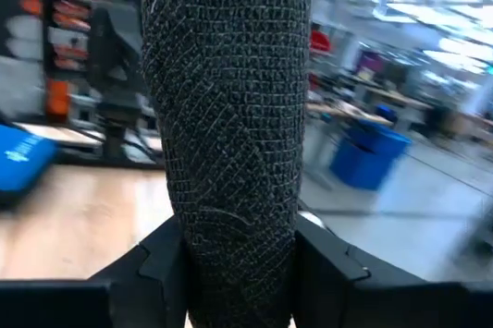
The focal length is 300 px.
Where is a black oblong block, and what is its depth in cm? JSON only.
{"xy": [228, 158], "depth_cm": 7.0}
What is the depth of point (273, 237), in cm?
7.5
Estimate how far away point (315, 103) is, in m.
2.526
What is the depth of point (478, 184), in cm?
420.9
